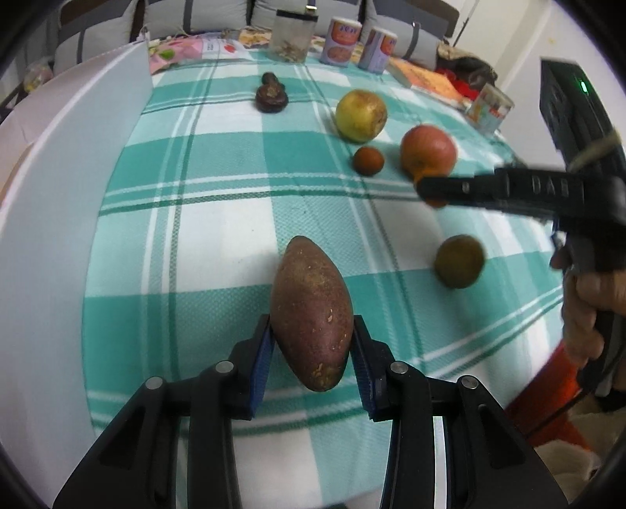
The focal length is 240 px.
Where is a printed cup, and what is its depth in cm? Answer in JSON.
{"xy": [489, 107], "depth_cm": 37.3}
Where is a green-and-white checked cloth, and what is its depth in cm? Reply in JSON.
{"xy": [219, 164], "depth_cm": 20.6}
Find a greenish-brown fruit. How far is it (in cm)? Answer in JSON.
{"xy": [459, 261], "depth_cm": 17.3}
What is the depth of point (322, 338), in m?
0.094
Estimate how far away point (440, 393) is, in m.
0.064
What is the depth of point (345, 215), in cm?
20.7
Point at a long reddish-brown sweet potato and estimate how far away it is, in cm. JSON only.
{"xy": [312, 313], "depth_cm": 9.9}
